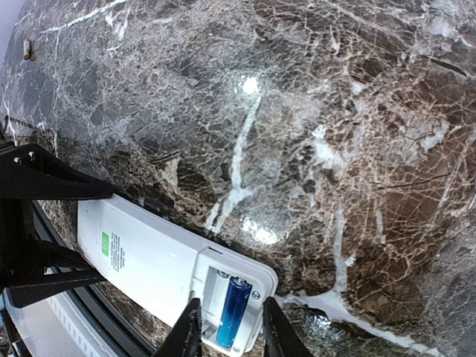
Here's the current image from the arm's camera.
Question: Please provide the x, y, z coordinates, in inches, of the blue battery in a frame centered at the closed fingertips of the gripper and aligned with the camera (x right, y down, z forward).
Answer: [0.1, -0.1, 0.4]

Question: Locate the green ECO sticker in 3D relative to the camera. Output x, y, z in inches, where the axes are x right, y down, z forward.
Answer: [-3.0, 1.4, 5.5]

